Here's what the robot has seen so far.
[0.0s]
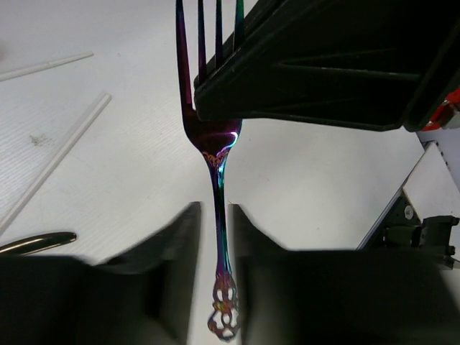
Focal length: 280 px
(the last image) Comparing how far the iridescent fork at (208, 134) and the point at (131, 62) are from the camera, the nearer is the iridescent fork at (208, 134).
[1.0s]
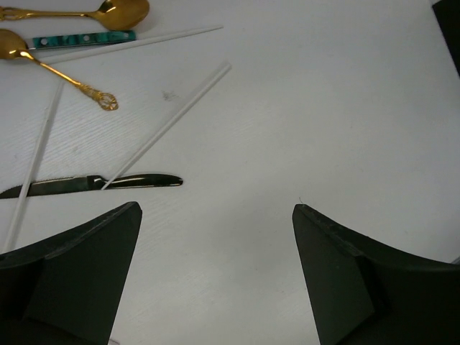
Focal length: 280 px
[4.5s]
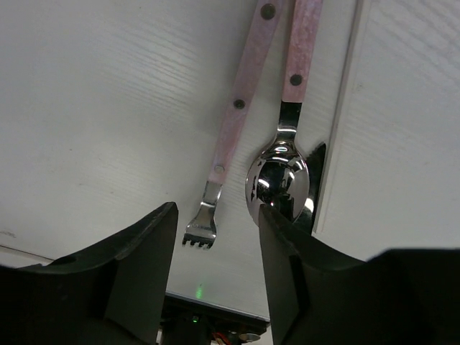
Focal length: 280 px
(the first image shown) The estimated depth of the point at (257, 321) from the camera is 2.3 inches.
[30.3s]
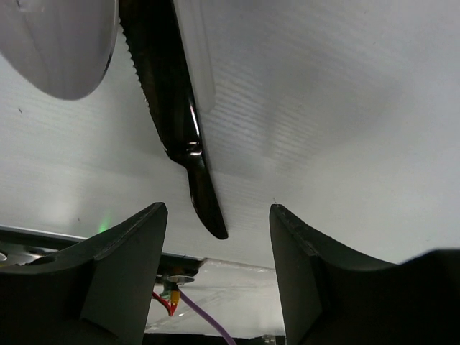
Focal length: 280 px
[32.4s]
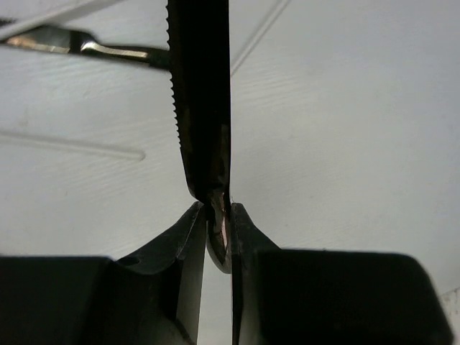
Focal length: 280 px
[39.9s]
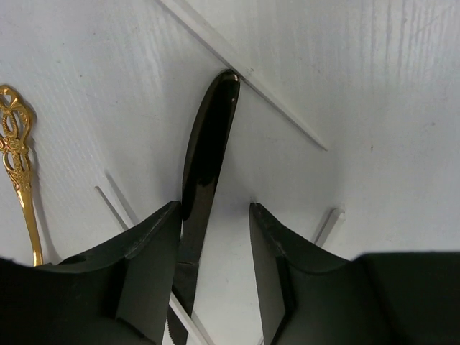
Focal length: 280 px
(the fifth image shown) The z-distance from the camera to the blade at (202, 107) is 3.7 inches.
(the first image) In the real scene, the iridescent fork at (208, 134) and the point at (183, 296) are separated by 2.6 inches, point to point.
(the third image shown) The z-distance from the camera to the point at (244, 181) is 8.0 inches.
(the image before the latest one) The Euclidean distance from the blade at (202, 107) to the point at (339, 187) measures 9.6 inches.
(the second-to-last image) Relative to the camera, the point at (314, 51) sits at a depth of 10.3 inches.
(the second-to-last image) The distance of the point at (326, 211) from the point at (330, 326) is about 11.4 inches.
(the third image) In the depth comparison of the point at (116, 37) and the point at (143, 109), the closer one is the point at (116, 37).
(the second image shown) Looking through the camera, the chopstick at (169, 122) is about 14.2 inches away.
